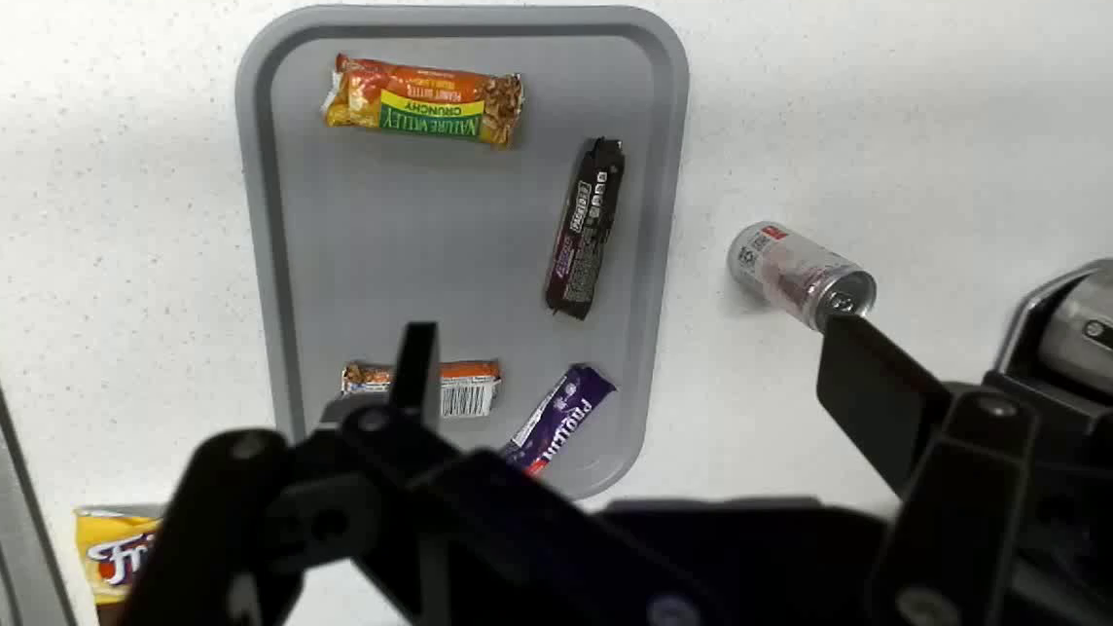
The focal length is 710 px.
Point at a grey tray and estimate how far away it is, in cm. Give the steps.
Location: (406, 220)
Opposite edges: (250, 208), (666, 260)
Apparent size = sqrt((666 - 250)**2 + (260 - 208)**2) = 419 px
Actual size ~ 31.1 cm
Distance from the camera = focal length * actual size / apparent size = 710 * 31.1 / 419 = 52.7 cm
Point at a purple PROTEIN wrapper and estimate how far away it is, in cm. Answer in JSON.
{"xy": [583, 386], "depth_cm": 58.2}
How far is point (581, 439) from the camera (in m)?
0.624
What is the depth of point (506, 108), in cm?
46.4
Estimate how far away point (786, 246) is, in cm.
55.5
